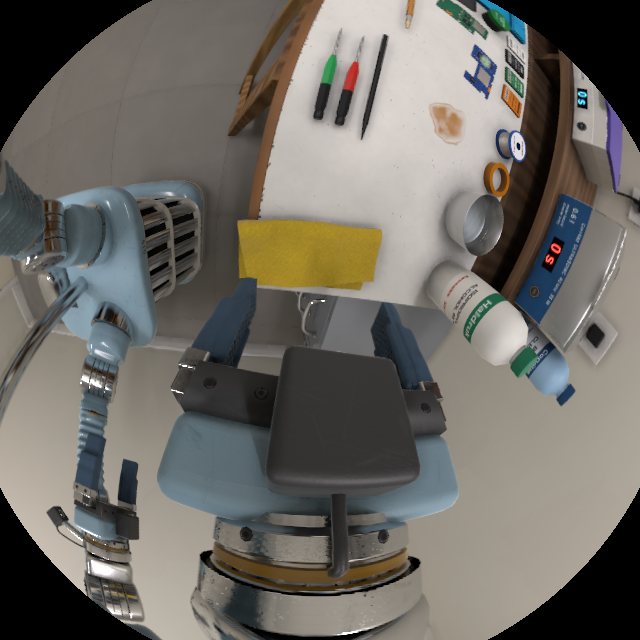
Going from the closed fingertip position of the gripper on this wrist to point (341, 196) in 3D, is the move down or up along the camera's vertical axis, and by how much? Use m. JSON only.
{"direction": "up", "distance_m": 0.115}

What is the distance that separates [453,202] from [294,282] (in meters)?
0.221

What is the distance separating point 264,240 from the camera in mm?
195

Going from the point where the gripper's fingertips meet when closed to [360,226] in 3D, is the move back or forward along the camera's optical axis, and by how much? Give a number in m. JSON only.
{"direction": "forward", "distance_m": 0.063}

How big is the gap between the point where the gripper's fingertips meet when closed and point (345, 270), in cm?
10.1

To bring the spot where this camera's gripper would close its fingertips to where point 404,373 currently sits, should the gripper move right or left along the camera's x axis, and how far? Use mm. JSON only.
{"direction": "right", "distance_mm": 44}

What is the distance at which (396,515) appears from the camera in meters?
0.040

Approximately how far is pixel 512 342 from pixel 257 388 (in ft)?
0.780

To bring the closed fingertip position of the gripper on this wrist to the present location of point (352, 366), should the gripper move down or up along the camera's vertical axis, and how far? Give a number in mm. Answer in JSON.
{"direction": "down", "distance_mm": 22}

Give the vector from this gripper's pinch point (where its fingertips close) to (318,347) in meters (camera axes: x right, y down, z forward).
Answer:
(0.001, 0.018, -0.098)

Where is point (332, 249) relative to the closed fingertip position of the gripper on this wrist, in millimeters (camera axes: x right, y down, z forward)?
(15, -64, 64)

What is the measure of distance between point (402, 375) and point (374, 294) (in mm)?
195

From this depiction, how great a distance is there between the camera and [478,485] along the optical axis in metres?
0.375

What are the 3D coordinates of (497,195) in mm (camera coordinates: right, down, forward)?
(249, -175, 197)

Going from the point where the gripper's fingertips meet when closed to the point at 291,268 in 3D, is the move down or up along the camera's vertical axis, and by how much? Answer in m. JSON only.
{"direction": "up", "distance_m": 0.045}

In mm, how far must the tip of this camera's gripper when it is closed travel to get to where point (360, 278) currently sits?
112

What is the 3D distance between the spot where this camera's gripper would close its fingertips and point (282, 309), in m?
1.057

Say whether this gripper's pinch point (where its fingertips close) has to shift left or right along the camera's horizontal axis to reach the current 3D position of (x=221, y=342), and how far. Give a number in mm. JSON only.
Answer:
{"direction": "left", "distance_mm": 43}

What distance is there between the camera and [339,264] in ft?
0.774

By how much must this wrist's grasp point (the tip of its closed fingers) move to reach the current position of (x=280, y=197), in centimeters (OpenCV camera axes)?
(-3.7, -10.9, 2.9)
